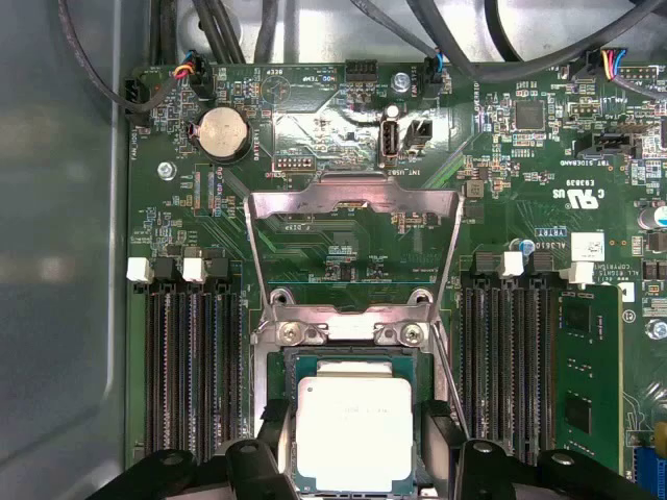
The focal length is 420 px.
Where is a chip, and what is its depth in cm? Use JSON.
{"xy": [528, 111], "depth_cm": 16.5}
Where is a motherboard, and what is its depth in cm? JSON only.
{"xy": [552, 158], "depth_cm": 16.4}
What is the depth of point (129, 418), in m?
0.163
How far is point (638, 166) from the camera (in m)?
0.163
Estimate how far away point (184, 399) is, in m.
0.162
